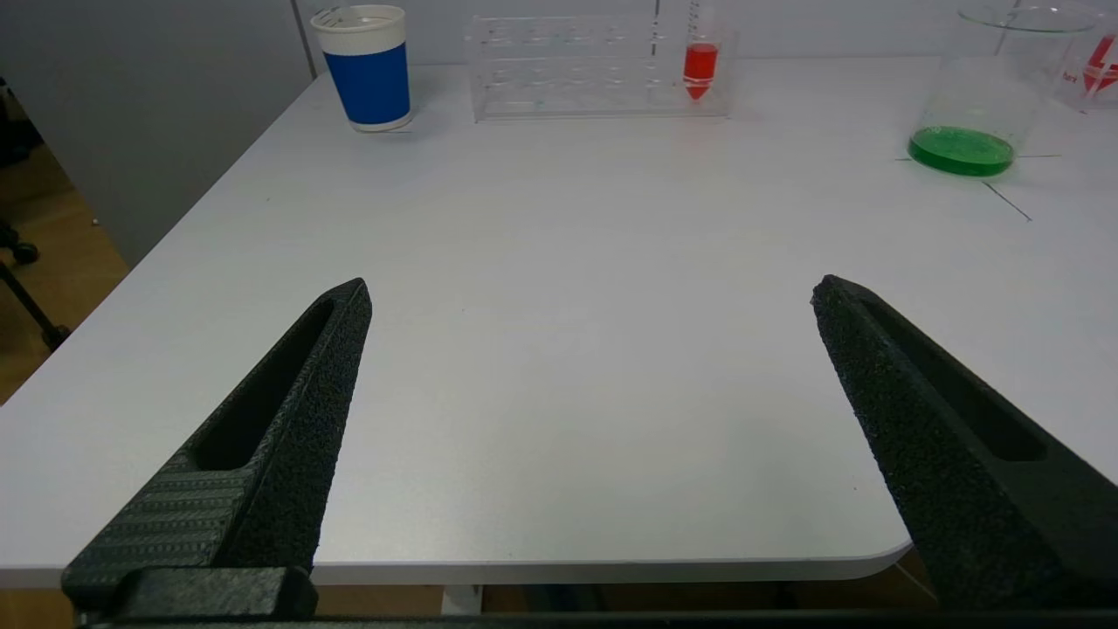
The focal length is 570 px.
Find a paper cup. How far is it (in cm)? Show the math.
Location: (359, 31)
Opposite edges: (330, 70), (406, 66)
Size in the image = sqrt((406 - 330)^2 + (70 - 66)^2) = 76 px
Actual size ≈ 6.4 cm
Depth = focal length * actual size / size in the image = 570 * 6.4 / 76 = 48.0 cm
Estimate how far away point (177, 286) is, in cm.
35.2
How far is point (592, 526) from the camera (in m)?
0.225
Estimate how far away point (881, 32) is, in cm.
62.9
